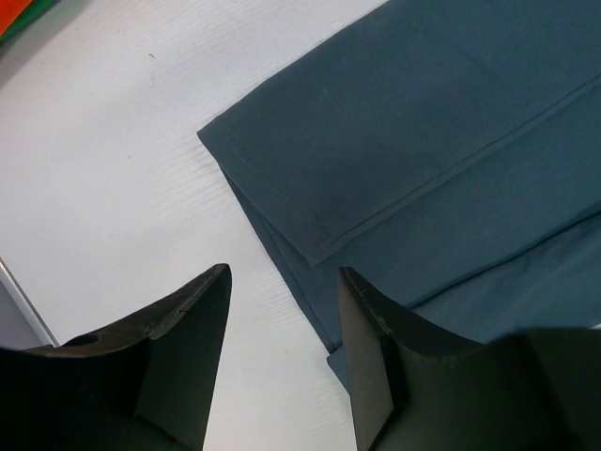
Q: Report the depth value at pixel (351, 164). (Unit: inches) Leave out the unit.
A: 10.1
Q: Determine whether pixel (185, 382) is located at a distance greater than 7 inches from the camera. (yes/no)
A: no
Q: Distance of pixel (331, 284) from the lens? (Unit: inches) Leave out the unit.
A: 11.0
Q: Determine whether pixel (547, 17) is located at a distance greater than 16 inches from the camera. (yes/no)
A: no
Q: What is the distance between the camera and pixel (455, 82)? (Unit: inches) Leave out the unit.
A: 9.4
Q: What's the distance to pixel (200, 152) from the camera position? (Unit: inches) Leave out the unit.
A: 10.6
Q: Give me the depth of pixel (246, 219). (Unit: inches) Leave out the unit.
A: 10.9
